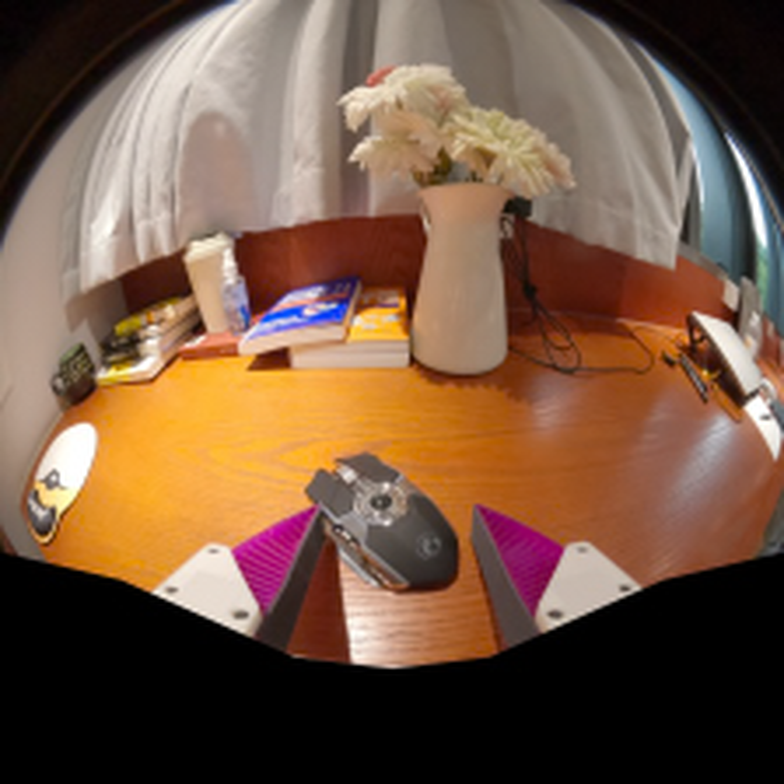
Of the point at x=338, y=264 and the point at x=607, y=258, the point at x=338, y=264 is lower.
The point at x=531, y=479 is 0.0 centimetres above the work surface.
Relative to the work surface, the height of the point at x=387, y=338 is 3.8 centimetres.
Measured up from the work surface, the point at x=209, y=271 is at 13.5 centimetres.
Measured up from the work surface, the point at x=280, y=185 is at 25.3 centimetres.
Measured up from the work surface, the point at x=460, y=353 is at 3.0 centimetres.
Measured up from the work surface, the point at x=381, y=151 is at 25.5 centimetres.
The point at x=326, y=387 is 0.0 centimetres above the work surface.
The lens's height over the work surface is 19.6 centimetres.
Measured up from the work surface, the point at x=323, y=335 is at 4.8 centimetres.
